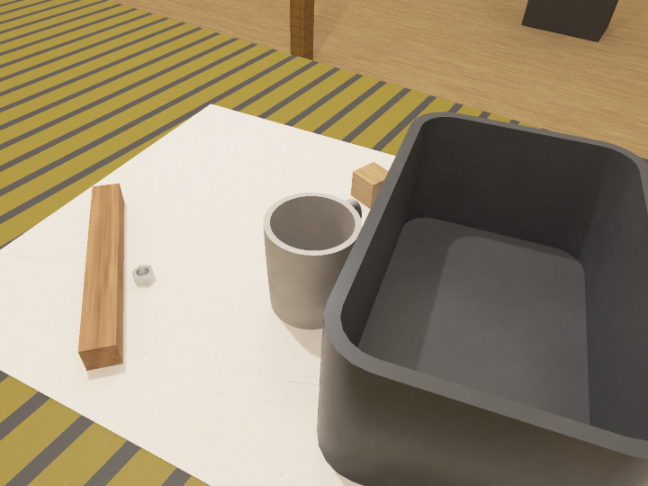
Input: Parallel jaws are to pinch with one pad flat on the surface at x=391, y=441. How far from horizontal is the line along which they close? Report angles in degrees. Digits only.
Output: 0
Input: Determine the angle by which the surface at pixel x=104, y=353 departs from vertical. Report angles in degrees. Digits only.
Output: 0
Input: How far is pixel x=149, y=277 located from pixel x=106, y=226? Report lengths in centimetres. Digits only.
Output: 6.7
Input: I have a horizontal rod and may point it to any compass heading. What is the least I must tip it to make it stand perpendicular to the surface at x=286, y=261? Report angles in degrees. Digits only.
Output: 1
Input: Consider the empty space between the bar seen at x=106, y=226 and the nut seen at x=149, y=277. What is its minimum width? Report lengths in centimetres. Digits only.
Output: 0.8
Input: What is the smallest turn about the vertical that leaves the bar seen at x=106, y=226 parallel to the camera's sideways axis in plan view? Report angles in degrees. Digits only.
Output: 74
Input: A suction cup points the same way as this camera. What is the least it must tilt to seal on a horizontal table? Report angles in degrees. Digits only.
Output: 48
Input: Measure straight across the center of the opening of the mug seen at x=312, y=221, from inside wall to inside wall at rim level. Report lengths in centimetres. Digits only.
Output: 6.2
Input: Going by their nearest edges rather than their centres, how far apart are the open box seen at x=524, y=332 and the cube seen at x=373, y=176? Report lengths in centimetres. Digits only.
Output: 3.5
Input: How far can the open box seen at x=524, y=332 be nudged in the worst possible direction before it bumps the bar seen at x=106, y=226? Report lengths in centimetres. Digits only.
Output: 14.9
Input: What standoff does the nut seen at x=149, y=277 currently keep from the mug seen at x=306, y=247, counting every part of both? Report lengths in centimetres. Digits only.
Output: 10.0
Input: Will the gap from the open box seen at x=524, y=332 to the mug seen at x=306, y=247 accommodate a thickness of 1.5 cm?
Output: No.
